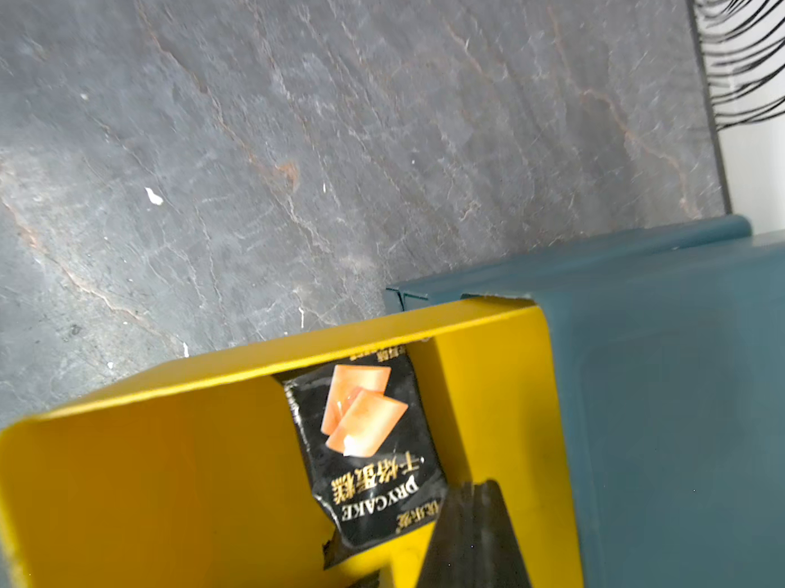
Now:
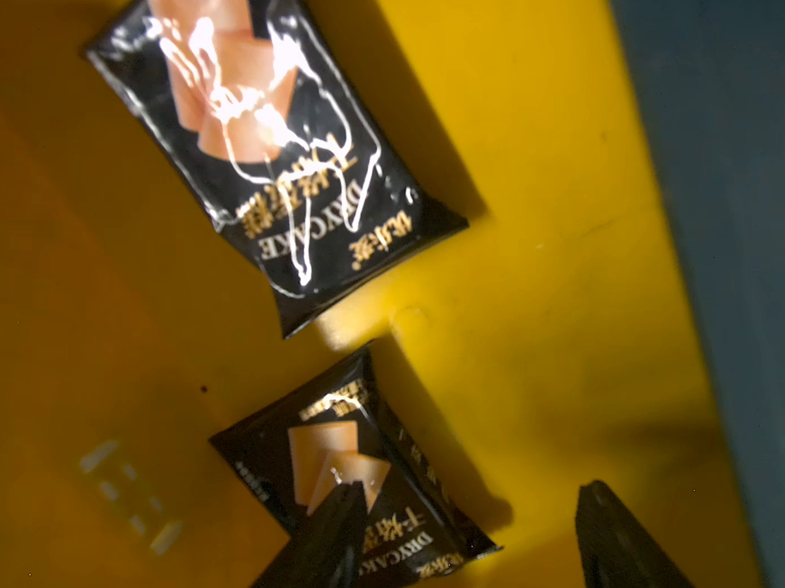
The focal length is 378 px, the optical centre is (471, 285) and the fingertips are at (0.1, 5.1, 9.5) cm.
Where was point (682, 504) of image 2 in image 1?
out of view
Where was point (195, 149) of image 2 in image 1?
[323, 445]
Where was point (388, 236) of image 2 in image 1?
[422, 514]
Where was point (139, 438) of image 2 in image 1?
out of view
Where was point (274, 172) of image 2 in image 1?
[366, 463]
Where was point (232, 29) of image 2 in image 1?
[373, 390]
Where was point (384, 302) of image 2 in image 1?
[394, 546]
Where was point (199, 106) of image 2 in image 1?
[337, 423]
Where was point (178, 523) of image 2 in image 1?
out of view
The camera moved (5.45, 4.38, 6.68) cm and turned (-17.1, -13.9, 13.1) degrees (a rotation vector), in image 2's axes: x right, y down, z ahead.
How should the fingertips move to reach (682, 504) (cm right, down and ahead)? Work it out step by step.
In image 1: out of view, so can't triangulate
Estimated depth: about 12.0 cm
Right of the camera: about 6.7 cm
Down from the camera: about 6.5 cm
From the fingertips = (right, down, depth) - fingertips = (6.7, 6.5, 12.0) - (0.1, 5.1, 9.5) = (6.6, 1.4, 2.5) cm
Between the fingers? no
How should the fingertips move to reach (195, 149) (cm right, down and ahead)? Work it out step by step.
In image 1: (323, 445)
Lens distortion: small
Without the rotation = (323, 445) rotated by (17.1, 13.9, -13.1) degrees = (451, 335)
Shift in x = 451 - 195 = 256 px
Pixels from centre = 451 - 471 = -20 px
Depth = (focal length * move right - pixels from centre * move ahead) / shift = (378 * 5.45 - (-20) * 6.68) / 256 = (2060.1 - (-133.6)) / 256 = 2193.7 / 256 = 8.6 cm
Right of the camera: about -6.3 cm
Down from the camera: about -2.9 cm
From the fingertips = (right, down, depth) - fingertips = (-6.3, -2.9, 8.6) - (0.1, 5.1, 9.5) = (-6.4, -8.0, -0.9) cm
Between the fingers? no
